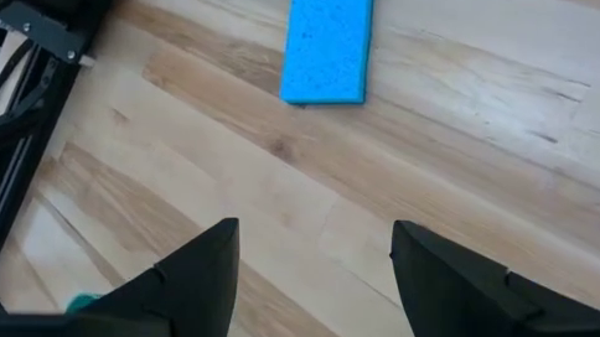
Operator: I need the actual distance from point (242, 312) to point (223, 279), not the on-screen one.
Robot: Roughly 26 centimetres.
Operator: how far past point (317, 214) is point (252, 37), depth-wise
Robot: Roughly 5 centimetres.
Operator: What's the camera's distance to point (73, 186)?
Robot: Roughly 43 centimetres.
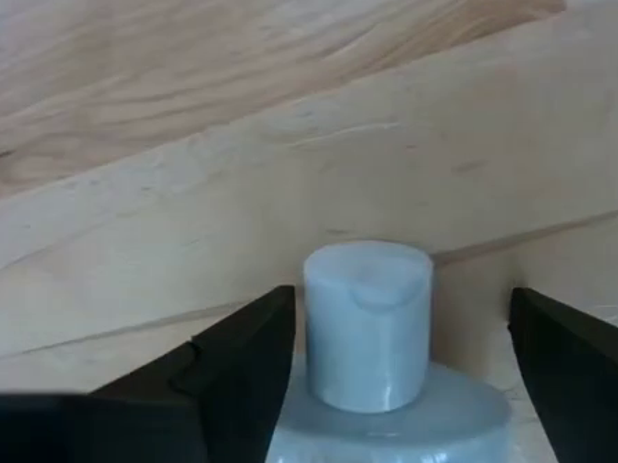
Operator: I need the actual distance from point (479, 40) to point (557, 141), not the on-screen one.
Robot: Roughly 3 centimetres.
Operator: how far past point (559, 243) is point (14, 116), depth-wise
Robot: Roughly 2 centimetres.
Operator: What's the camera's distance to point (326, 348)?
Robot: Roughly 9 centimetres.
